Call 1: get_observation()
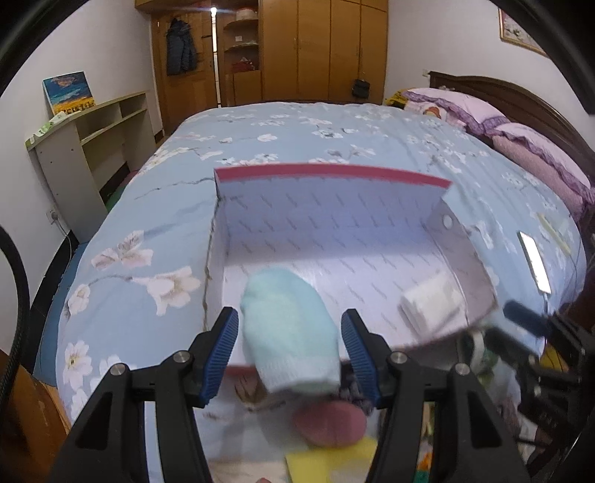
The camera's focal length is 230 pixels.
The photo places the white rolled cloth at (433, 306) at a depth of 19 centimetres.
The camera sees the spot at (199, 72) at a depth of 209 centimetres.
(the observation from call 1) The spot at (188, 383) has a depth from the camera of 6 centimetres.
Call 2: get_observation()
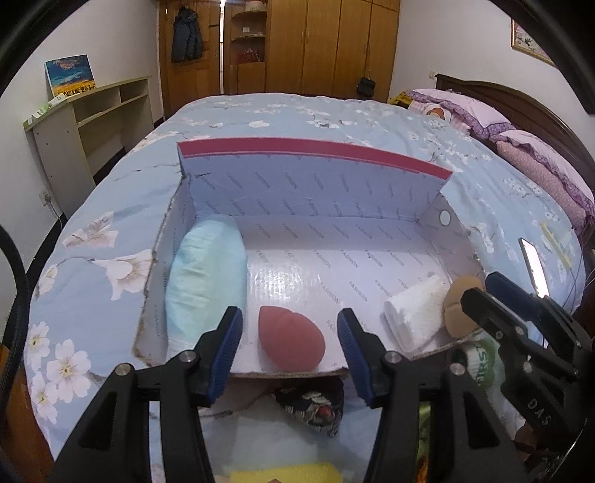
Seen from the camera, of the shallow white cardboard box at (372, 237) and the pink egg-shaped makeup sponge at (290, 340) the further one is the shallow white cardboard box.
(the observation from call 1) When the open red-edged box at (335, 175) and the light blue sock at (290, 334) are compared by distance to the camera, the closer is the light blue sock.
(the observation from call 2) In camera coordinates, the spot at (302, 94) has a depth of 227 centimetres.
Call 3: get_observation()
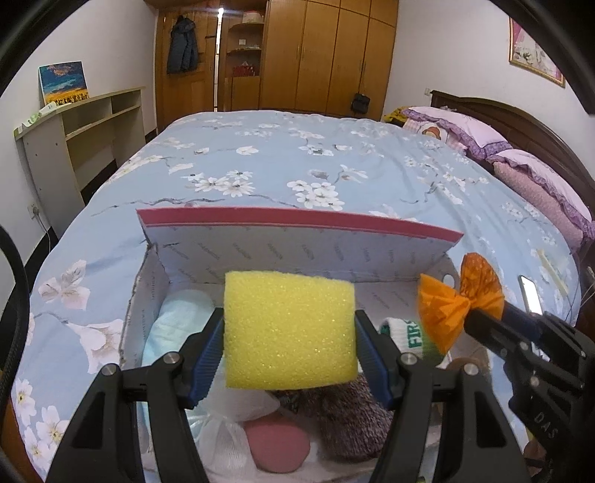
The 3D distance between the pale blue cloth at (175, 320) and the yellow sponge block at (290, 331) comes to 10 centimetres.
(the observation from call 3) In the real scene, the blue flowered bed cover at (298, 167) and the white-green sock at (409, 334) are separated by 38 centimetres, point to point.
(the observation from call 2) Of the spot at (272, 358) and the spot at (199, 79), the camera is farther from the spot at (199, 79).
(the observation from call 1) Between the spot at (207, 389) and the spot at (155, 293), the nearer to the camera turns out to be the spot at (207, 389).
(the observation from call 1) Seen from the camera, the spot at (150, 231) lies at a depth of 27 centimetres.
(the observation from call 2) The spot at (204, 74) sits 213 centimetres from the camera.
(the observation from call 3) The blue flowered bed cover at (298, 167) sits 44 centimetres from the camera.
